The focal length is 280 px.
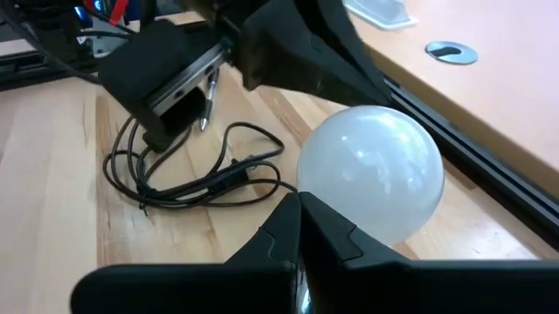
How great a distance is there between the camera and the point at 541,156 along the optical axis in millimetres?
286

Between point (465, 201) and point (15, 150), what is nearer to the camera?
point (465, 201)

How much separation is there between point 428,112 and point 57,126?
17.27 inches

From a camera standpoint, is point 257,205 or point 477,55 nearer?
point 257,205

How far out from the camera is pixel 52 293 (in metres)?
0.206

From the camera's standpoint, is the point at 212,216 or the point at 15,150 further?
the point at 15,150

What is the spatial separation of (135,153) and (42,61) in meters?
0.259

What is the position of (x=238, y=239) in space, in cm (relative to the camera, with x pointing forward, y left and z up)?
(23.5, 3.4, -6.9)

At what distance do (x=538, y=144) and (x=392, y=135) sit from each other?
28.3 centimetres

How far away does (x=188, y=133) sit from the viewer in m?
0.325

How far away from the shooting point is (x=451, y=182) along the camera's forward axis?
10.77 inches

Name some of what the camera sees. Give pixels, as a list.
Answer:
- black cord [229, 178]

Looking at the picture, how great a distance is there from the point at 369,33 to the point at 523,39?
25.4 centimetres

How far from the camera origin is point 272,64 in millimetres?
152

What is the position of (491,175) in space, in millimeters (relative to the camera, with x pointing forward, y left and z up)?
(259, -195, -18)

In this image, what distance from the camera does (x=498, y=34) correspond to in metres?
0.487

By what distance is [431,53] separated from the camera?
0.437 meters

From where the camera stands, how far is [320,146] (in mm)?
133
